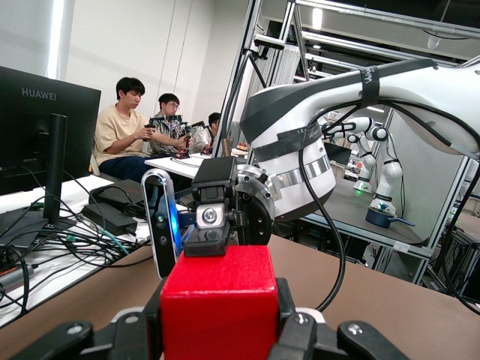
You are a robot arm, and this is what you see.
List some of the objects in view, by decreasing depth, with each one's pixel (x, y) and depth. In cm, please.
- blue pan: [382, 219]; 199.8 cm
- black power adapter: [117, 223]; 94.5 cm
- black computer monitor: [28, 101]; 75.7 cm

